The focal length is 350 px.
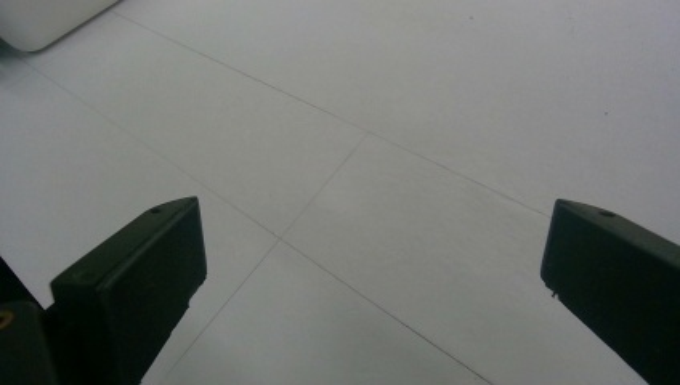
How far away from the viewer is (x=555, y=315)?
6.51 inches

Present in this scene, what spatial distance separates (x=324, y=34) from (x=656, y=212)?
256mm

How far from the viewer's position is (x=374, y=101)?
0.248 m

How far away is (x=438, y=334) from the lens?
167 mm

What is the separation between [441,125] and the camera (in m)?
0.231

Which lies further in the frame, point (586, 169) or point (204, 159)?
point (204, 159)

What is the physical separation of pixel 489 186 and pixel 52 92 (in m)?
0.358

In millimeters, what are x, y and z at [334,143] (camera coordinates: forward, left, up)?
(234, 3, 32)

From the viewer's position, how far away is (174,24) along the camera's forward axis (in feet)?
1.075

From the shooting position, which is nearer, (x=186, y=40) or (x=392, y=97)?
(x=392, y=97)

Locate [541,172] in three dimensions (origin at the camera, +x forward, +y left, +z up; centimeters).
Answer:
(20.5, -11.9, 1.2)

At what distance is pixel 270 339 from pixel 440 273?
0.093 metres

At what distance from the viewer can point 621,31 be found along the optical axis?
25.6 centimetres

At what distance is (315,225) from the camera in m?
0.205

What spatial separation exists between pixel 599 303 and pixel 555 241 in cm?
1.7

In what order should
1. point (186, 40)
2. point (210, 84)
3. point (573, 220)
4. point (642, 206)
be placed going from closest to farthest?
point (573, 220), point (642, 206), point (210, 84), point (186, 40)

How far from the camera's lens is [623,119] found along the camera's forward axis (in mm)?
216

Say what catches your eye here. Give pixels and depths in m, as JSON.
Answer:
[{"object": "white bin", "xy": [48, 20], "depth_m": 0.318}]
